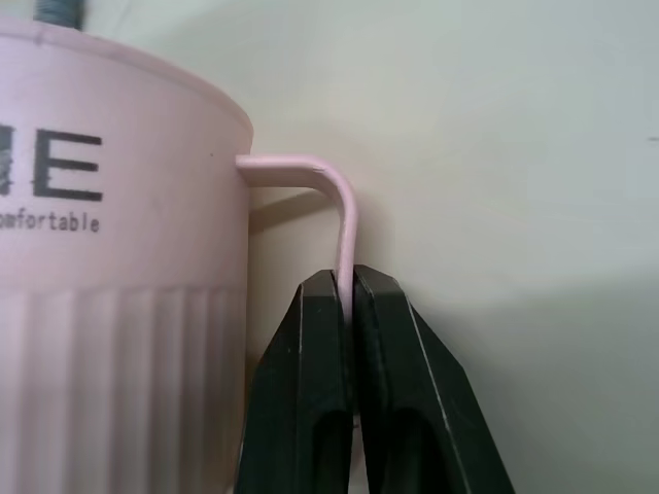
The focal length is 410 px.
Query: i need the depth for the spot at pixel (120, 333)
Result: 6.7 centimetres
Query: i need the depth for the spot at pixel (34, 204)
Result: 6.6 centimetres
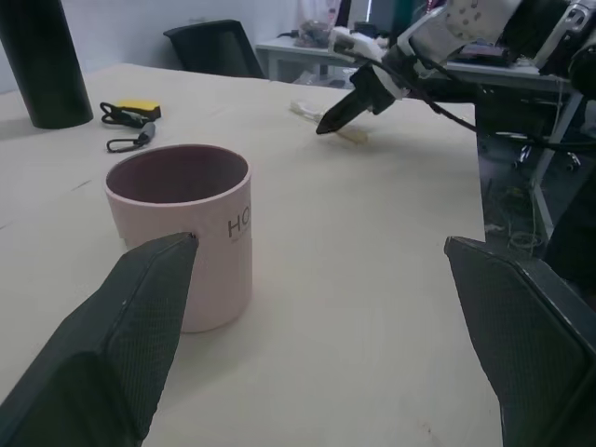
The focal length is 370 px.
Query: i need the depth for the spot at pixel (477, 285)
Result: 8.6 centimetres
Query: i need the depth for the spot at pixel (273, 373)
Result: 19.7 centimetres
